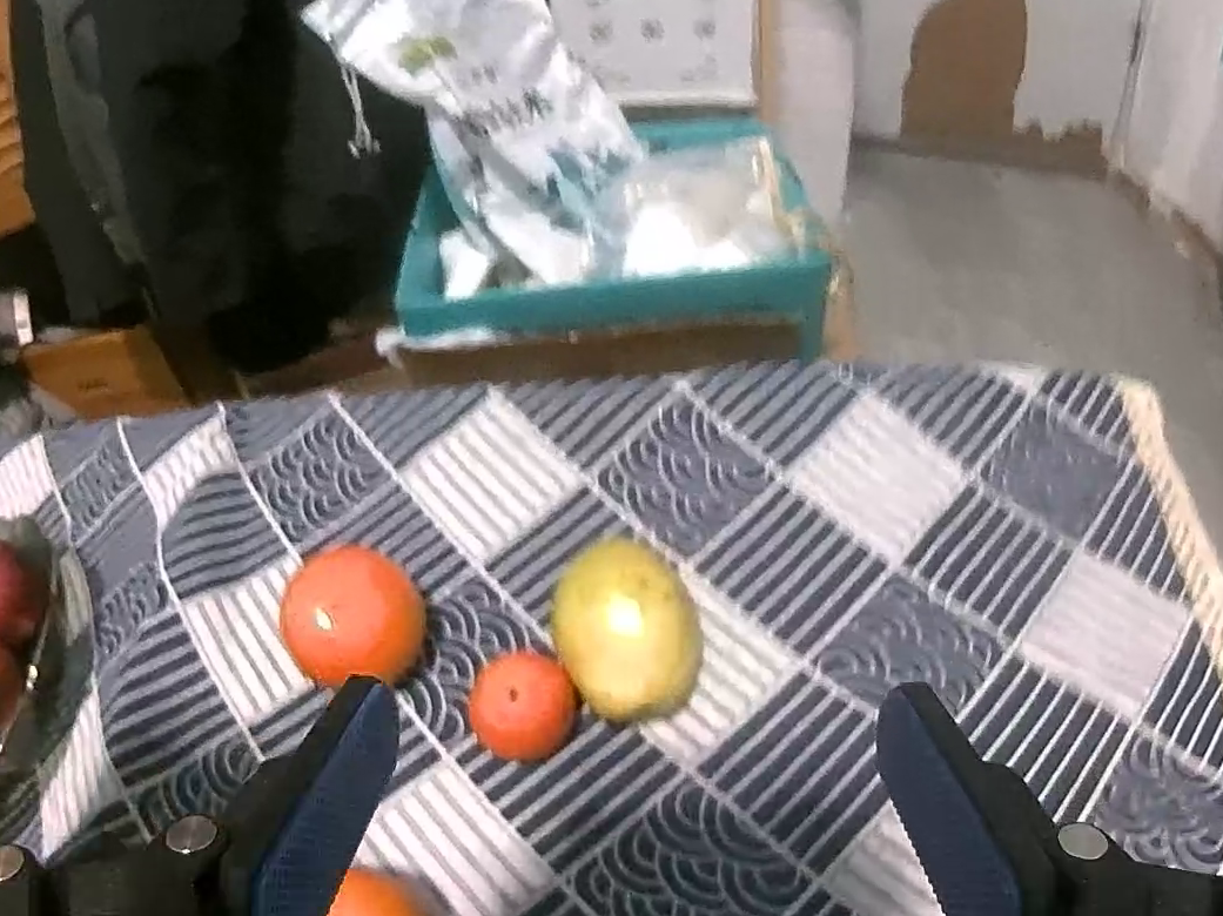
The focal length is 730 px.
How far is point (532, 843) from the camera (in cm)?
27.5
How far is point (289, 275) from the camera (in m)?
0.716
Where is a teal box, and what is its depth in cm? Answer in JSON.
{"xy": [792, 290], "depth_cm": 54.5}
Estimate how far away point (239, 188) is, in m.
0.588
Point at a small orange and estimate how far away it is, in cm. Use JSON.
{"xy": [524, 704], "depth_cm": 27.7}
